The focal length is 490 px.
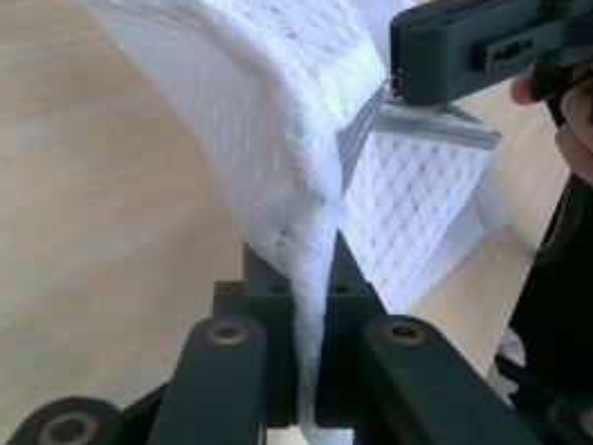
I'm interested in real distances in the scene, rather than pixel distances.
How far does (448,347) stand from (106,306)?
0.292ft

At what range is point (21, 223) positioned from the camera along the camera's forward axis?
4.37 inches

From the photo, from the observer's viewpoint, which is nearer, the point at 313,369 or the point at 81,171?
the point at 313,369

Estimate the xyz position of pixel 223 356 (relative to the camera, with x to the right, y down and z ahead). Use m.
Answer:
(-0.010, 0.018, 0.066)

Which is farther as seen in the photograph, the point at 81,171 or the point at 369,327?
the point at 81,171

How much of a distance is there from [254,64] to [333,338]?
4.9 centimetres

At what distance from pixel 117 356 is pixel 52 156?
0.180ft

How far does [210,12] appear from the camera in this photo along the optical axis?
0.272 ft

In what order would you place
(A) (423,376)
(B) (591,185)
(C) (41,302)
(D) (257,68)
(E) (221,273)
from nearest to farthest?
(A) (423,376) < (D) (257,68) < (C) (41,302) < (E) (221,273) < (B) (591,185)

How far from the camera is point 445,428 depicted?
5.5 centimetres

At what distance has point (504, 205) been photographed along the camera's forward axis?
392mm

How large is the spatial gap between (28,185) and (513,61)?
136 millimetres

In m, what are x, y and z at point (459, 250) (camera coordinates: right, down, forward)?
(0.099, 0.017, 0.314)

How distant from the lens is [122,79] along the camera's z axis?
0.143 meters

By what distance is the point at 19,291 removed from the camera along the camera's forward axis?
4.24 inches

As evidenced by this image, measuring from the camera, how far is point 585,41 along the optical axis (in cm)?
14.7

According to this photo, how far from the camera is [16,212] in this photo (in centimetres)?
11.1

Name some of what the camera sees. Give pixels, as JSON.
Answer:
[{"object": "mesh bag", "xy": [248, 79]}]
